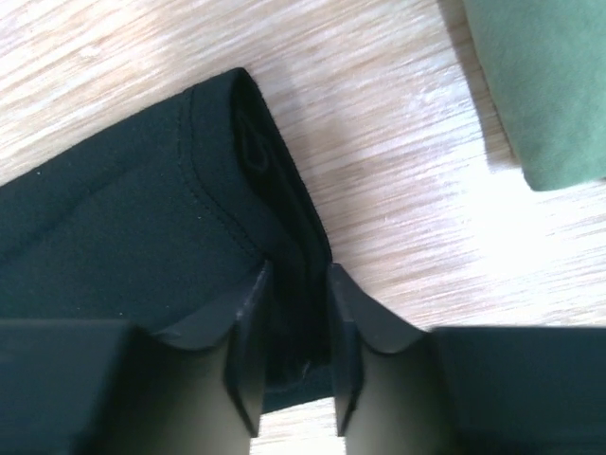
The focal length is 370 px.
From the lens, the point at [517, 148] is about 10.9 cm away.
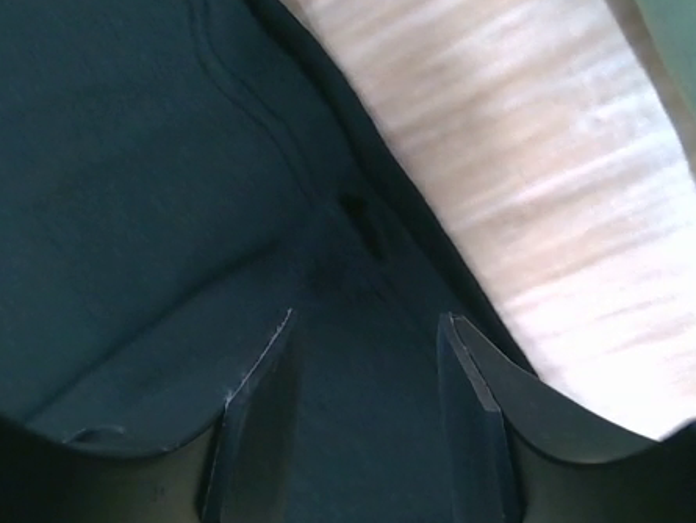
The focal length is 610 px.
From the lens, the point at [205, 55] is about 17.3 cm away.
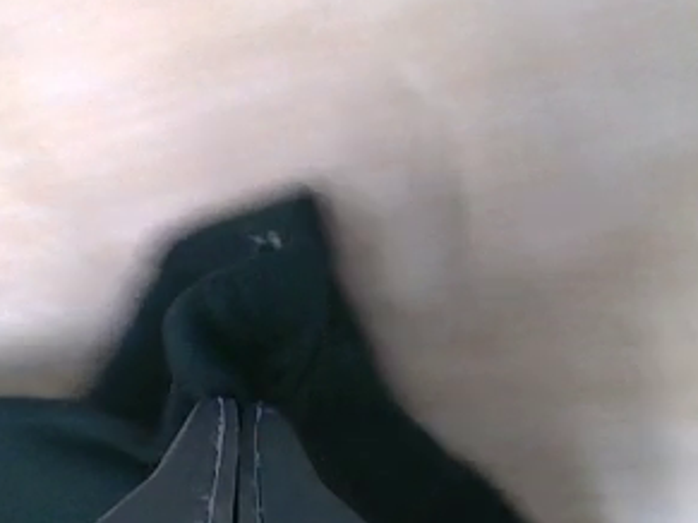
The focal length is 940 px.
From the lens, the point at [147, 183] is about 22.9 cm away.
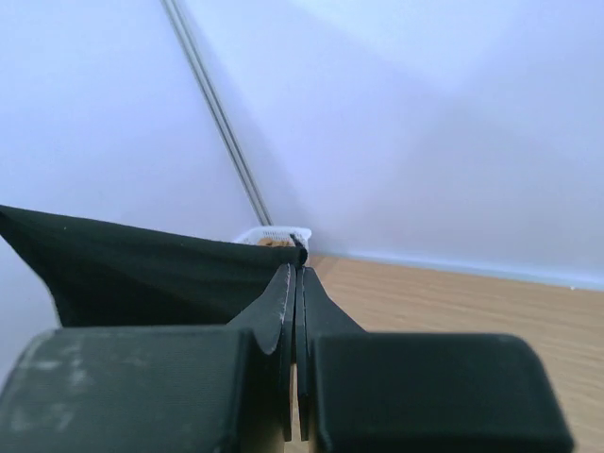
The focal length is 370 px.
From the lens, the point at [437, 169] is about 75.0 cm away.
